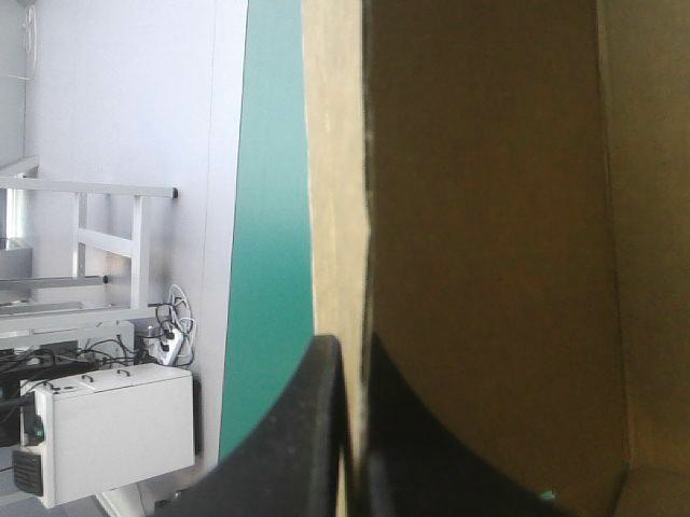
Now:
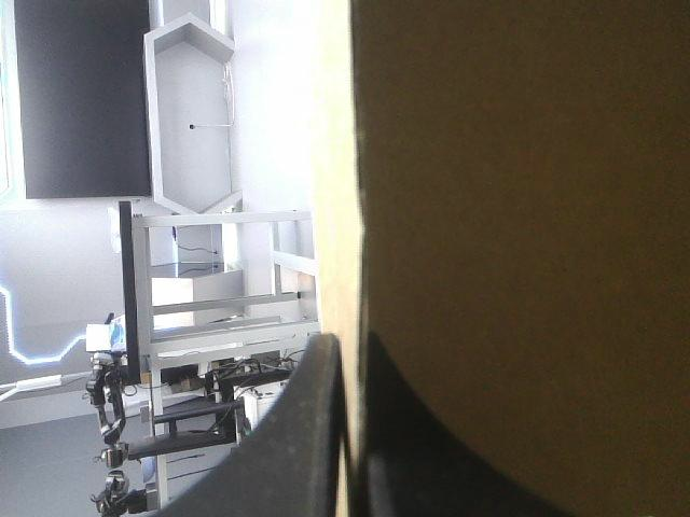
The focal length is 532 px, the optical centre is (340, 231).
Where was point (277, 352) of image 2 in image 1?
[74, 343]
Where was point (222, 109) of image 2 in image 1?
[19, 58]
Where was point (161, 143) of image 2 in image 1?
out of view
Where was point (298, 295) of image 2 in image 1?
[104, 279]
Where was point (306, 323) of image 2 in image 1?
[114, 310]
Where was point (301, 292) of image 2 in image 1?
[109, 276]
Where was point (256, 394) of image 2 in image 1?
[51, 389]
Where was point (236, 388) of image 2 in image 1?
[24, 382]
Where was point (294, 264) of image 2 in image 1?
[104, 244]
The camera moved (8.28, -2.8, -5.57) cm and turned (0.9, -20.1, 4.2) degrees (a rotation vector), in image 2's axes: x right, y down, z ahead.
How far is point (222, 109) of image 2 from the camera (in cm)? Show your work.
Match in image 1: (19, 58)
Lens distortion: small
Without the rotation = (19, 58) rotated by (-0.9, 20.1, -4.2) degrees = (228, 104)
Parallax in x = 228 - 222 = 6 px, too small to triangulate
Depth by eye ~ 438.6 cm
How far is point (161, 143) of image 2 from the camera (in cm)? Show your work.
Match in image 1: out of view, so can't triangulate
Depth by eye ~ 421.9 cm
